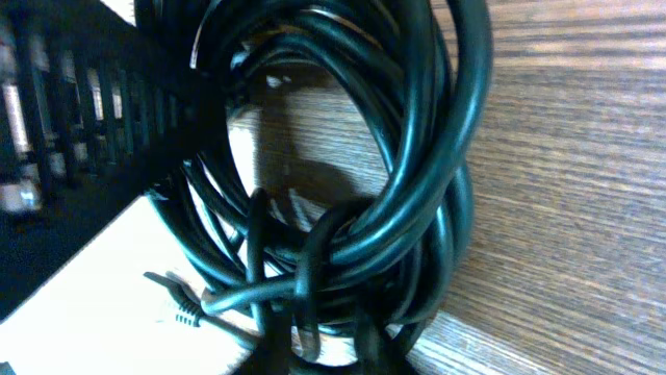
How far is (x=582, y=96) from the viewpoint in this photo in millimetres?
74

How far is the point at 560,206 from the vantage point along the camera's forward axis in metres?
0.079

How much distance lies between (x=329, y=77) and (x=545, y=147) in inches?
2.56

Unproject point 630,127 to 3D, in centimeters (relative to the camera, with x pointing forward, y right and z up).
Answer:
(7.0, 6.3, 1.2)

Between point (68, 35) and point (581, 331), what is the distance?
5.01 inches

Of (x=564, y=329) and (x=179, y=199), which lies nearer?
(x=564, y=329)

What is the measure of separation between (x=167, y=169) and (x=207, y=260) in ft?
0.125

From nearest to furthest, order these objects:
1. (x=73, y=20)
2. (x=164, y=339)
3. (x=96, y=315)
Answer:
(x=73, y=20) < (x=164, y=339) < (x=96, y=315)

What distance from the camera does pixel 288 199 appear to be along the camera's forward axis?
127 millimetres

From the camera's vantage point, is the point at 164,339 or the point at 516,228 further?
the point at 164,339

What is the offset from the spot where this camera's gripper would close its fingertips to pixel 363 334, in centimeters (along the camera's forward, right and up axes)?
(-2.5, 0.7, 0.4)

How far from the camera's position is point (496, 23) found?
0.266 feet

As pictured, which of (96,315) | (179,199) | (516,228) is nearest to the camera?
(516,228)

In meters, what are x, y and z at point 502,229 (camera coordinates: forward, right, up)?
(0.087, 0.045, -0.011)

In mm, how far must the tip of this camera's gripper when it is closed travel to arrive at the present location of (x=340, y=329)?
15

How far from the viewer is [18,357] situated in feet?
1.412

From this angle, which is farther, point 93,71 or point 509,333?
point 509,333

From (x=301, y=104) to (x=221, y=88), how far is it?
0.027 metres

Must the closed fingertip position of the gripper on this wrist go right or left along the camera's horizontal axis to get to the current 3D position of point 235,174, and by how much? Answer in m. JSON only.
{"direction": "left", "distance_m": 0.032}

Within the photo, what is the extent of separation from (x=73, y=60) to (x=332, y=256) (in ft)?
0.223

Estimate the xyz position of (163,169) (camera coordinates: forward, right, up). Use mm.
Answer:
(90, -45, 5)

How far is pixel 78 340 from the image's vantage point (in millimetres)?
290

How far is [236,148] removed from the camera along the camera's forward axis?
140 mm

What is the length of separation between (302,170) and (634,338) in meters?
0.099

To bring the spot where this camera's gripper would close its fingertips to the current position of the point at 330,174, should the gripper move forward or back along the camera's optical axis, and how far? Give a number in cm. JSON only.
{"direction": "forward", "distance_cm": 2.0}

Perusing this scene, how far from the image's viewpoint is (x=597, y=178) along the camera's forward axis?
7.4cm

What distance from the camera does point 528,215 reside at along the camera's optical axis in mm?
83
